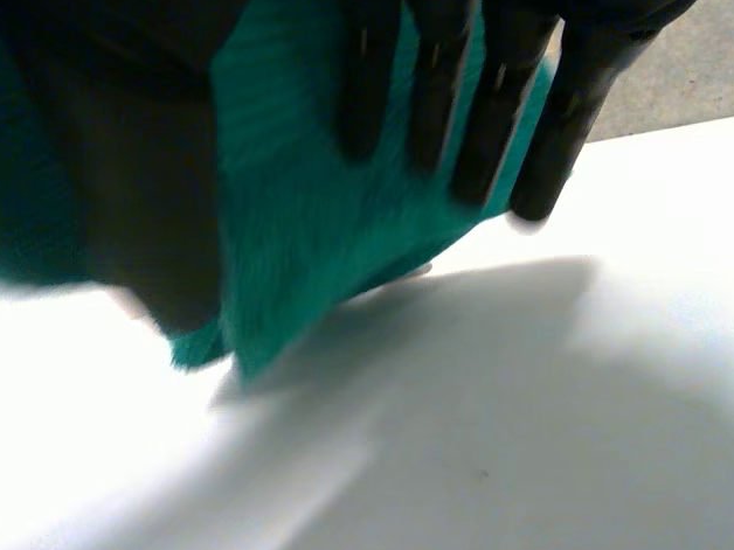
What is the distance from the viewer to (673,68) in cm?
55.4

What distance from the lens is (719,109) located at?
0.54 metres

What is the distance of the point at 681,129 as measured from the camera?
1.828ft

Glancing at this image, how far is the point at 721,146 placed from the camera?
0.45 meters

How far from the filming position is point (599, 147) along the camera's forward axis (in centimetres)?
61.1

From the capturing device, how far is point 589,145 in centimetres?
63.5

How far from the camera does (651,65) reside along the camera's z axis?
56.7 cm

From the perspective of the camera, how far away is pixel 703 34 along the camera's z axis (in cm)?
52.2

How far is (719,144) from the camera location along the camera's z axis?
45.9cm
